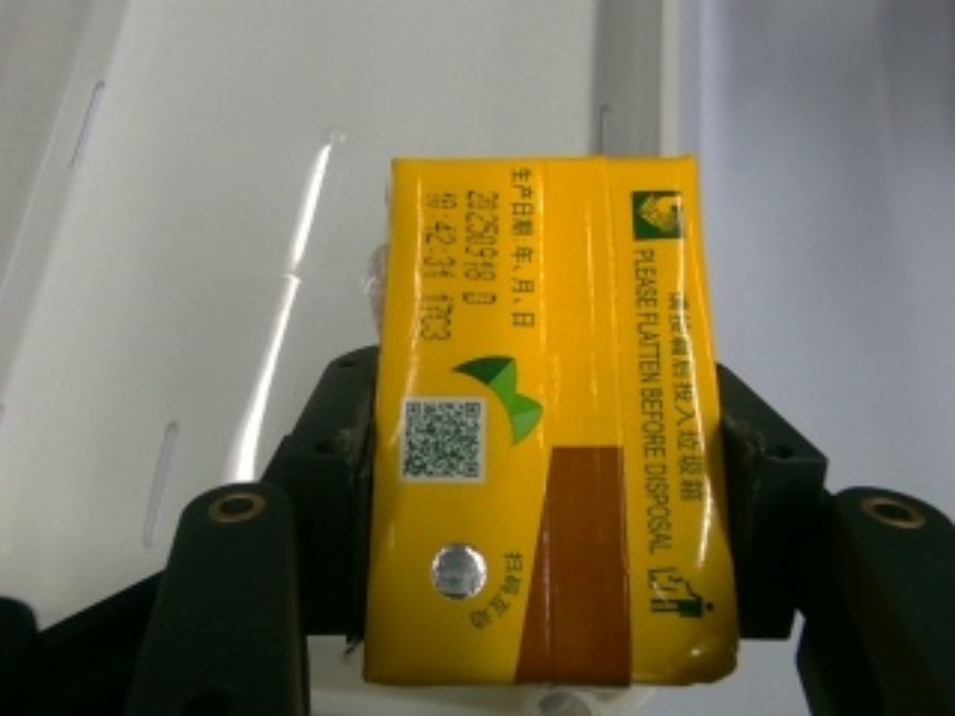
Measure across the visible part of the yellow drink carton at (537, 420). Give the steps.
Actual span ~ 4.2 cm
Opposite edges: (377, 420), (717, 420)
Span in the image = 717 - 377 = 340 px
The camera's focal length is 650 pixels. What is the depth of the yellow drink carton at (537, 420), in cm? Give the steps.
Depth = focal length * actual span / span in the image = 650 * 4.2 / 340 = 8.0 cm
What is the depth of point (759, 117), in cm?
20.7
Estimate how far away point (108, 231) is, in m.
0.210
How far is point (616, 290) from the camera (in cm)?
8.4
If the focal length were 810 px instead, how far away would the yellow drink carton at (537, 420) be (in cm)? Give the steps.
Depth = focal length * actual span / span in the image = 810 * 4.2 / 340 = 10.0 cm
